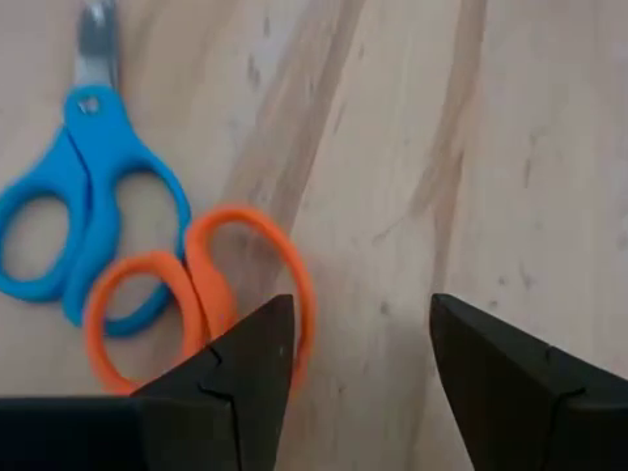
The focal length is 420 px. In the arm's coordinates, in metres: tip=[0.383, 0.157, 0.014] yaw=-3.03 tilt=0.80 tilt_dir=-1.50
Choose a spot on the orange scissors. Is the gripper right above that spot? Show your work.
Orange scissors: at (207, 280)
Going straight down, the gripper lands at: (356, 319)
Gap right in the picture ≈ -0.040 m
Gap up in the picture ≈ 0.006 m
Picture right, in the arm's axes = (cos(yaw), sin(yaw)) = (cos(-3.03), sin(-3.03)) = (-0.994, -0.111)
Picture up, in the arm's axes = (-sin(yaw), cos(yaw)) = (0.111, -0.994)
Move = gap right × picture right + gap up × picture up = -0.040 × (-0.994, -0.111) + 0.006 × (0.111, -0.994) = (0.040, -0.002) m
Target = tip + move = (0.383, 0.157) + (0.040, -0.002) = (0.423, 0.155) m
Length of the move = √(0.040² + (-0.002)²) = 0.040 m
Lined up (within 0.02 m)? 0.040 ≥ 0.02, so no
